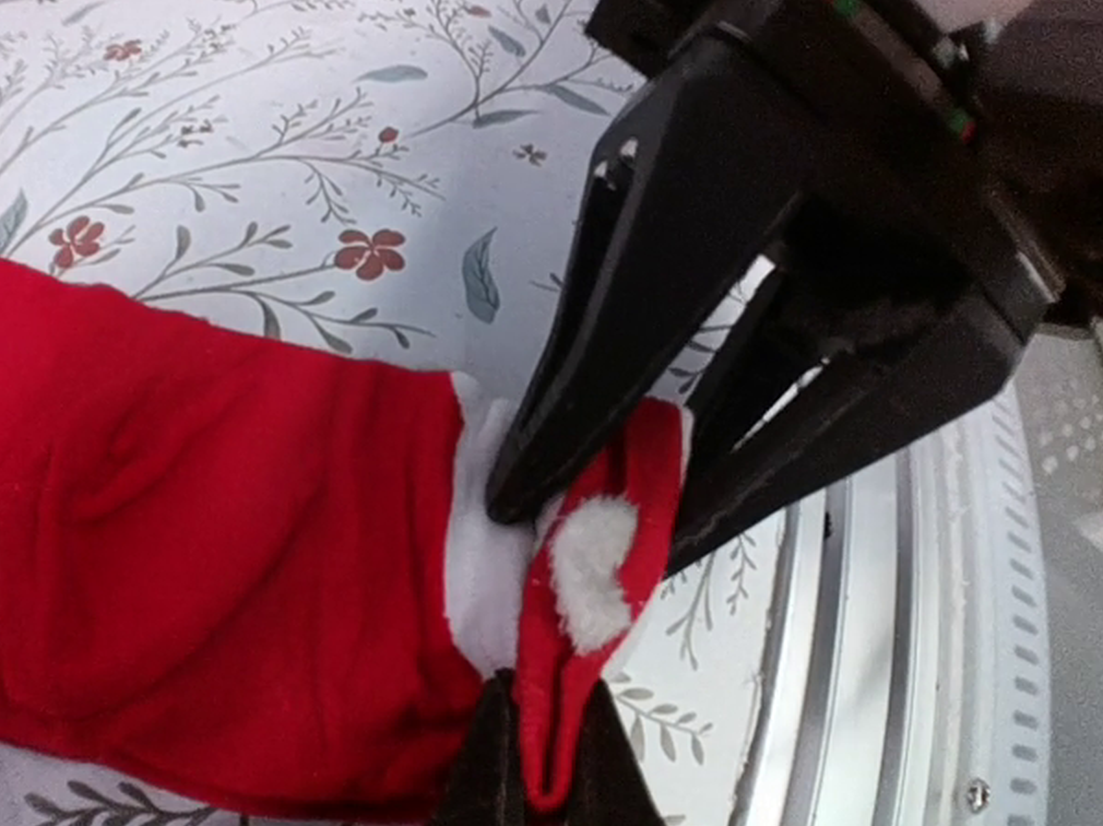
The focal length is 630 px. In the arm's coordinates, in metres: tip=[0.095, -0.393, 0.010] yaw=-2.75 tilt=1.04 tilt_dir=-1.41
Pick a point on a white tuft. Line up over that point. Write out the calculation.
White tuft: at (591, 568)
Where the gripper would land: (522, 706)
Offset right in the picture ≈ -0.003 m
Offset up in the picture ≈ 0.017 m
Picture right, in the arm's axes = (cos(yaw), sin(yaw)) = (cos(-2.75), sin(-2.75)) = (-0.924, -0.382)
Picture up, in the arm's axes = (-sin(yaw), cos(yaw)) = (0.382, -0.924)
Move = offset right × picture right + offset up × picture up = -0.003 × (-0.924, -0.382) + 0.017 × (0.382, -0.924) = (0.009, -0.015) m
Target = tip + move = (0.095, -0.393) + (0.009, -0.015) = (0.104, -0.408) m
Distance to move = √(0.009² + (-0.015)²) = 0.017 m
Already lined up (within 0.02 m)? 0.017 < 0.02, so yes
